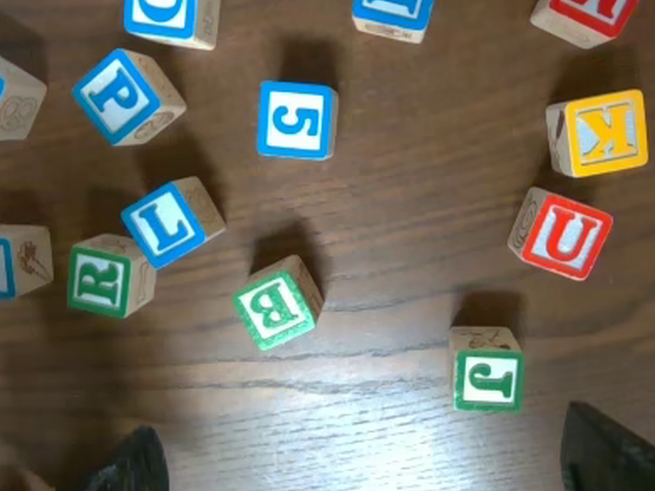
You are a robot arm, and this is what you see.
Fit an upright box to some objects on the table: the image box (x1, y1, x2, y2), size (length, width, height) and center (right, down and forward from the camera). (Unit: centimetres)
wooden letter block: [546, 90, 648, 178], [3.5, 3.1, 3.1], [11.1, -4.7, 23.0] cm
wooden letter block: [122, 178, 226, 270], [3.5, 3.0, 3.1], [-6.8, -1.2, 25.9] cm
wooden letter block: [449, 327, 524, 412], [3.5, 3.1, 3.0], [7.4, 5.6, 25.6] cm
wooden letter block: [69, 235, 156, 318], [3.4, 3.4, 3.1], [-10.1, 1.2, 26.8] cm

